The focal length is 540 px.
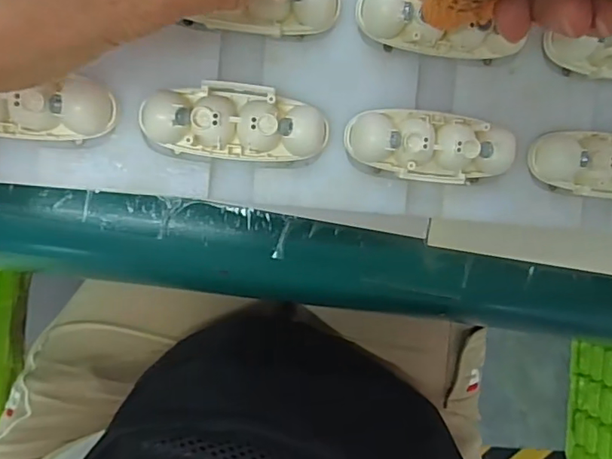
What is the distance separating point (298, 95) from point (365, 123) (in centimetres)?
2.7

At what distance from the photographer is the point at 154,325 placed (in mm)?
387

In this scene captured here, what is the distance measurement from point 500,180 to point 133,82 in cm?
14.3

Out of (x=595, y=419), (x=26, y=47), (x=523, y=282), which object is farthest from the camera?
(x=595, y=419)

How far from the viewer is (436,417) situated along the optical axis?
378mm

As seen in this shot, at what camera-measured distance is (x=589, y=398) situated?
1.088 metres

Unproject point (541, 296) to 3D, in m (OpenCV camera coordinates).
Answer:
(0.108, 0.031, 0.241)

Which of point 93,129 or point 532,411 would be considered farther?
point 532,411

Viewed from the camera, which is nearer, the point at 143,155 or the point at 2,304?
the point at 143,155

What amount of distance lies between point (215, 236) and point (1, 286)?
1.082 ft

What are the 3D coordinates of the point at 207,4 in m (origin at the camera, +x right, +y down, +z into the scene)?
(-0.025, -0.057, 0.136)

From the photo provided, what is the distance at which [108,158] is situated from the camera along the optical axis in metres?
0.195

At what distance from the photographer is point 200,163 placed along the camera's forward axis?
0.199m

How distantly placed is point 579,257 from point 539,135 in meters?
0.059

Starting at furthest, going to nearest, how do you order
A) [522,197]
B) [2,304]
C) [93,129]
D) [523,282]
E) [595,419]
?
[595,419] > [2,304] > [523,282] > [522,197] > [93,129]

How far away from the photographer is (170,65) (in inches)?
7.65

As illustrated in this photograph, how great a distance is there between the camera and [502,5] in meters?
0.156

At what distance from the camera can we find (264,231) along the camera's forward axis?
8.77 inches

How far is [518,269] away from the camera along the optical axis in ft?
0.755

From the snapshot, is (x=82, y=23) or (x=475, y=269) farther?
(x=475, y=269)

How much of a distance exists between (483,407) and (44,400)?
936mm

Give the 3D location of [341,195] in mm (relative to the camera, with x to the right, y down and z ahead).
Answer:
(14, -13, 205)

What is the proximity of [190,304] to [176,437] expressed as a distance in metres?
0.137
